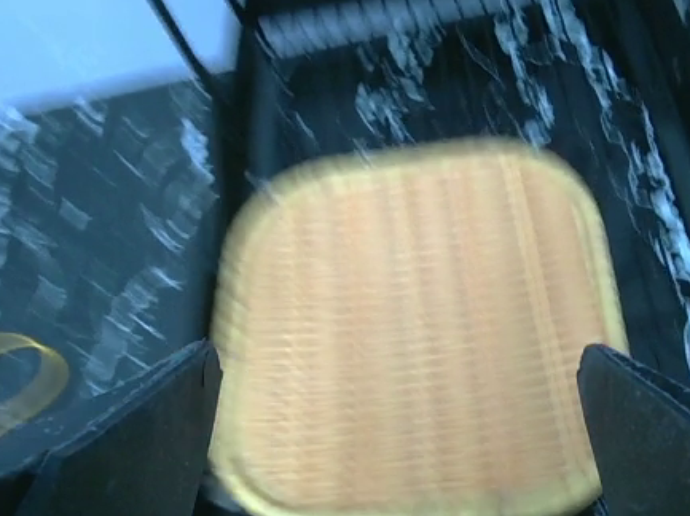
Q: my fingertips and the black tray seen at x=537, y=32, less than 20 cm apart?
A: no
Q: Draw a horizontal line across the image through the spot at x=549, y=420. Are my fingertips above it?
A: yes
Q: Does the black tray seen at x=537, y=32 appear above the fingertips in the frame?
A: yes
